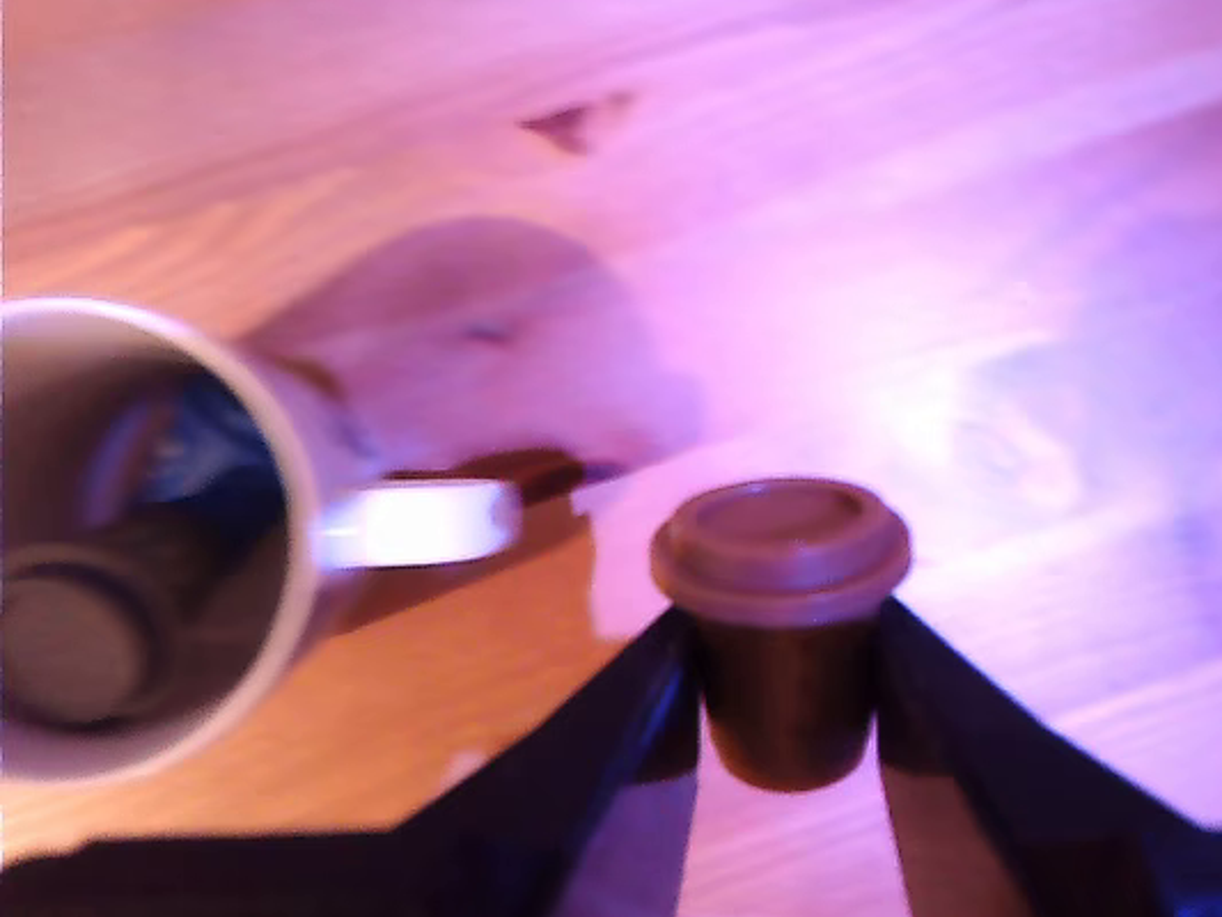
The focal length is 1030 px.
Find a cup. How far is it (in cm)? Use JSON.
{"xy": [782, 569], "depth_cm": 11.1}
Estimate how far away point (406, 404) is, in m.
0.256
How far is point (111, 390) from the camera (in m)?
0.222
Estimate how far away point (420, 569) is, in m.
0.255
